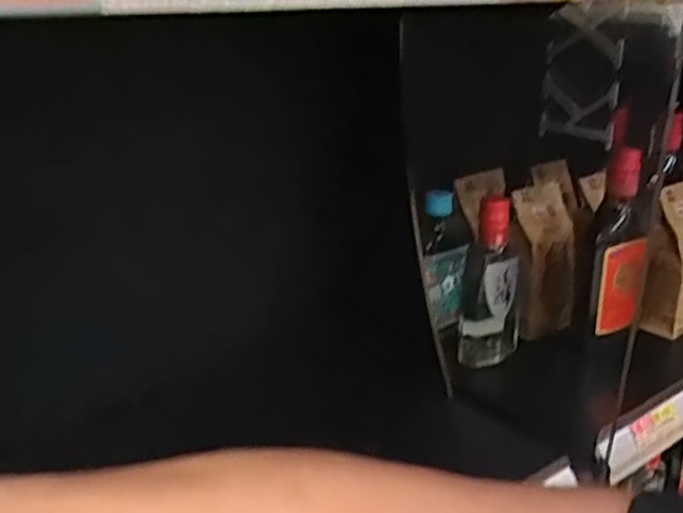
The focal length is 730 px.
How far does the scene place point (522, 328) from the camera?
0.732 metres

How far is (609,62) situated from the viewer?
0.452 meters

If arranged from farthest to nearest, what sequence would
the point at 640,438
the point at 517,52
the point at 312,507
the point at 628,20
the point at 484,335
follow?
the point at 484,335 → the point at 640,438 → the point at 517,52 → the point at 628,20 → the point at 312,507

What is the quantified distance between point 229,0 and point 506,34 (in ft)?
1.038

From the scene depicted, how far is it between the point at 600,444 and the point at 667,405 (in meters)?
0.093

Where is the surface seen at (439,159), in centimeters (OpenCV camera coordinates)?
(11.1, -11.0, 82.2)

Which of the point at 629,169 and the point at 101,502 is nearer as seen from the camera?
the point at 101,502

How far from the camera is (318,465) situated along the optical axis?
0.301 m

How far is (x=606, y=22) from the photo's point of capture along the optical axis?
44.7 cm

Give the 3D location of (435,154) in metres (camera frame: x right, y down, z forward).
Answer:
(0.106, -0.115, 0.818)

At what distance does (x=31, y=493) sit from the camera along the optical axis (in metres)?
0.304

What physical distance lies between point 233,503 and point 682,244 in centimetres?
57.2

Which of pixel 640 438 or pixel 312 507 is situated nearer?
pixel 312 507

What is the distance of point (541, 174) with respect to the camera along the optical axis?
776 mm

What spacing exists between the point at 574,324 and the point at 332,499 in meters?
0.496

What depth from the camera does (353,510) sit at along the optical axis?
283mm

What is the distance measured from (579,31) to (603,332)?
32.0 centimetres

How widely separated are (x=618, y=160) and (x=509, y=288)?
147 millimetres

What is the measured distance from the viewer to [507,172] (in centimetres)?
78.9

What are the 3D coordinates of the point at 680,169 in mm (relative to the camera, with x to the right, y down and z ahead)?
(369, -95, 790)

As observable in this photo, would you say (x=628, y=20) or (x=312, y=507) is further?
(x=628, y=20)

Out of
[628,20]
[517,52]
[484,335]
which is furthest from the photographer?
[484,335]

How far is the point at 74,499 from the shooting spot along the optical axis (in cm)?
30.1
